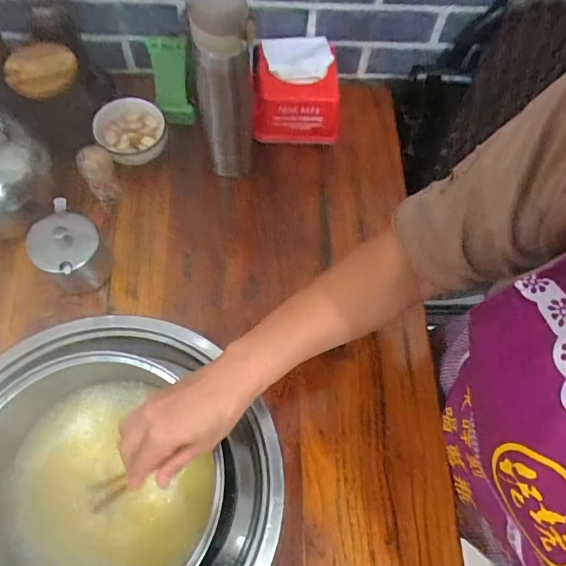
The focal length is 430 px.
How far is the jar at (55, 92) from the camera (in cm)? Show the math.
Edges: (19, 47), (76, 152)
Real span ≈ 15.6 cm
Span in pixels = √((76 - 19)² + (152 - 47)²) = 119 px
Depth = focal length × real span / span in pixels = 430 × 15.6 / 119 = 56.4 cm
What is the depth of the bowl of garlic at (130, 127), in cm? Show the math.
Edges: (92, 132), (168, 132)
Real span ≈ 10.5 cm
Span in pixels = 168 - 92 = 76 px
Depth = focal length × real span / span in pixels = 430 × 10.5 / 76 = 59.4 cm
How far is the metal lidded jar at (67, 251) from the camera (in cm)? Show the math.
Edges: (35, 222), (107, 281)
Real span ≈ 11.3 cm
Span in pixels = √((107 - 35)² + (281 - 222)²) = 93 px
Depth = focal length × real span / span in pixels = 430 × 11.3 / 93 = 52.2 cm
